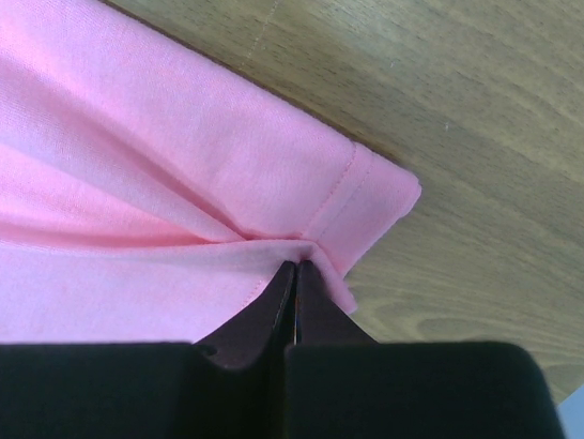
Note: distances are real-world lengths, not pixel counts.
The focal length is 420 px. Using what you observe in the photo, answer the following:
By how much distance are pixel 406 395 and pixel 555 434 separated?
1.1 centimetres

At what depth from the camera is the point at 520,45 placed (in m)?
0.121

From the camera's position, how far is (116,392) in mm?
33

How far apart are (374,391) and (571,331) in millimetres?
199

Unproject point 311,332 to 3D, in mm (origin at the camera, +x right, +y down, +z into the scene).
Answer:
(4, 23, 85)

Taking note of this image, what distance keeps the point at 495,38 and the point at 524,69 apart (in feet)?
0.047

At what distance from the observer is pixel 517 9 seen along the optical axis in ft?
0.381

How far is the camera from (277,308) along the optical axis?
0.100 m

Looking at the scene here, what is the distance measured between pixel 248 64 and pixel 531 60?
0.279ft

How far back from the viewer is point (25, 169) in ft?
0.411

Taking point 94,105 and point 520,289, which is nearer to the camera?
point 94,105

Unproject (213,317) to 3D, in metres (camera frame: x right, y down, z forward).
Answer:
(-0.029, 0.037, 0.160)

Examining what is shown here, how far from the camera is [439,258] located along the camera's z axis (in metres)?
0.159

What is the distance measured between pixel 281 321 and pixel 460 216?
87mm

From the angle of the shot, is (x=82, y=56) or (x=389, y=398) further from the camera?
(x=82, y=56)

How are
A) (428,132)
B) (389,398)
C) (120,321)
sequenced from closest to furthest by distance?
(389,398) → (428,132) → (120,321)

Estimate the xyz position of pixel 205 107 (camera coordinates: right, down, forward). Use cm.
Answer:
(-2.4, -3.2, 12.1)

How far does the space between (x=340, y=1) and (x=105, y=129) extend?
75mm

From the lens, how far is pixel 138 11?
111 millimetres

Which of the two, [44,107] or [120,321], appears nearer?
[44,107]

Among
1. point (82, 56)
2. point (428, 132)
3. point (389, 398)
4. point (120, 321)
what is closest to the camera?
point (389, 398)

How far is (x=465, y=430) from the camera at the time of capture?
0.030 meters

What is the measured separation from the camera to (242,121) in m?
0.123
